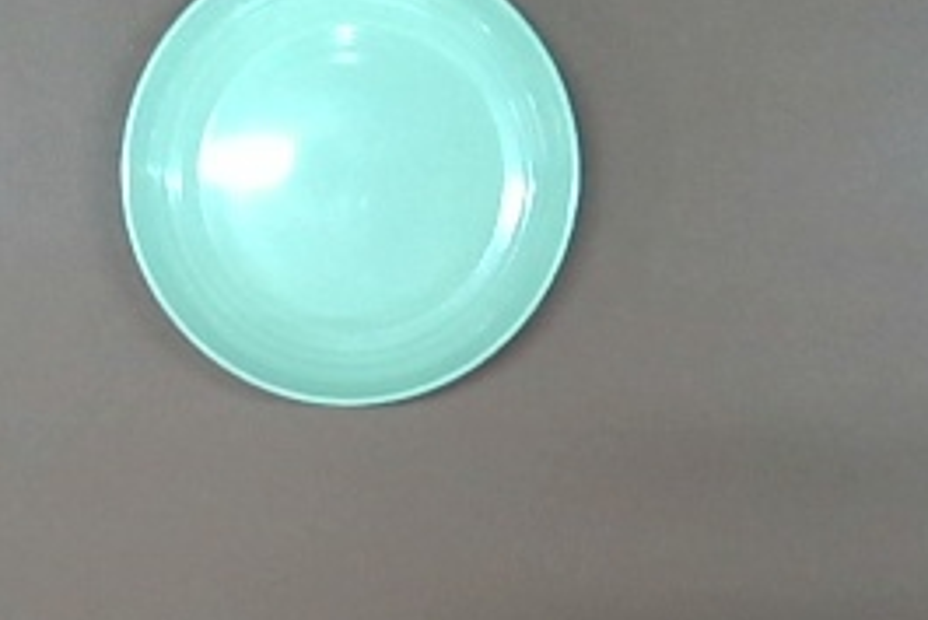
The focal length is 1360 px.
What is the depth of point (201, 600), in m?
0.650
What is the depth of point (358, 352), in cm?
61.9
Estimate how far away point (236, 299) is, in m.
0.619
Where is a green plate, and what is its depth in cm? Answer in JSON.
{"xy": [348, 169], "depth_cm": 61.2}
